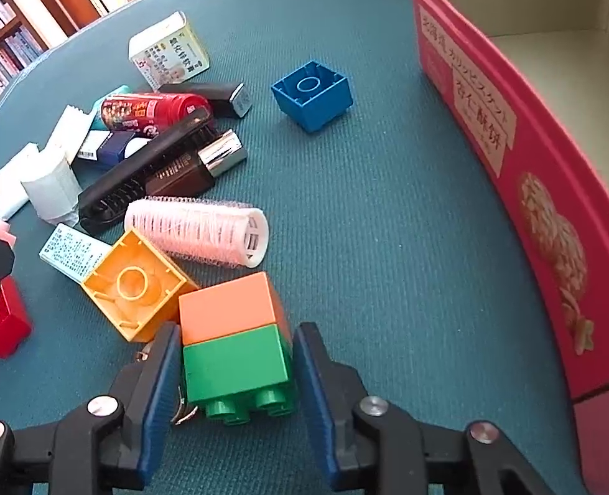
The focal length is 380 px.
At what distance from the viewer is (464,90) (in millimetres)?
146

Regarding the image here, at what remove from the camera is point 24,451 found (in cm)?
5.7

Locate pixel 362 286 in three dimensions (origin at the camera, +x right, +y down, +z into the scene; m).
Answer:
(0.024, 0.016, 0.151)

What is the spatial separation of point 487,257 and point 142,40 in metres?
0.282

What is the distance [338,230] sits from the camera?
0.551 ft

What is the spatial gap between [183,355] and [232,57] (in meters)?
0.250

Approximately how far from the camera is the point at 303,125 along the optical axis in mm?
199

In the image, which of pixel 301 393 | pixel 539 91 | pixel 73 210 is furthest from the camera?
pixel 73 210

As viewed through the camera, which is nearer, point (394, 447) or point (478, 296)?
point (394, 447)

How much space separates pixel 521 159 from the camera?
0.114 m

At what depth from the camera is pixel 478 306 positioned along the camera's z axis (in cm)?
13.4

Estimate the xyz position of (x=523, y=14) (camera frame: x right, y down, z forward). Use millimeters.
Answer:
(150, -145, 184)

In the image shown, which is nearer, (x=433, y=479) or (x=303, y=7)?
(x=433, y=479)

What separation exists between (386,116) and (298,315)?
11.7 cm

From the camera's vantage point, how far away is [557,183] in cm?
9.3

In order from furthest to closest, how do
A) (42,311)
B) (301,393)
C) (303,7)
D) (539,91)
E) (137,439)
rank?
(303,7) > (42,311) > (539,91) > (301,393) > (137,439)

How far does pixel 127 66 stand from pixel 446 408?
40.3cm

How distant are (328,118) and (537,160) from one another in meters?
0.122

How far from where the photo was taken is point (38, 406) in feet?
0.509

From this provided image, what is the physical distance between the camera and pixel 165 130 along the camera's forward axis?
0.201 meters

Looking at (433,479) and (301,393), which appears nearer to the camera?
(433,479)

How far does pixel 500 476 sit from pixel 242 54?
305mm

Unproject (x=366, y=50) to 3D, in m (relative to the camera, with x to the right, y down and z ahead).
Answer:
(0.047, -0.132, 0.234)
